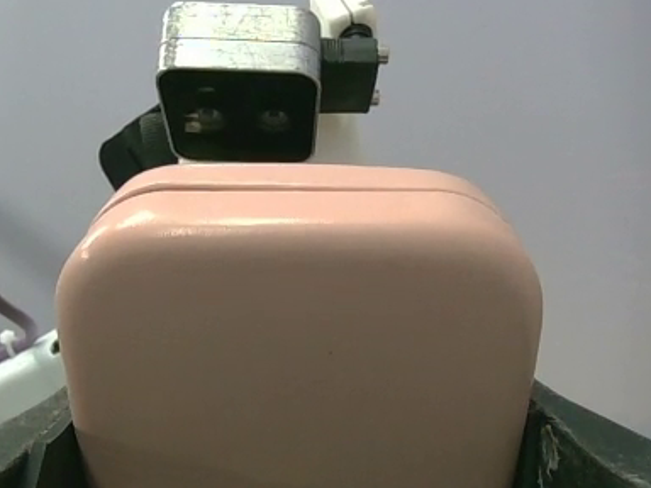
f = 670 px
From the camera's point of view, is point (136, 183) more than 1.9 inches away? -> yes
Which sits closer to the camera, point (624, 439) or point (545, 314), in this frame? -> point (624, 439)
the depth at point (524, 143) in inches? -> 22.3 inches
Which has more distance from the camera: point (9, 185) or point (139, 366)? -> point (9, 185)
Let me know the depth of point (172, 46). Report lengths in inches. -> 6.7 inches
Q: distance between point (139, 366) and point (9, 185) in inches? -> 24.5 inches
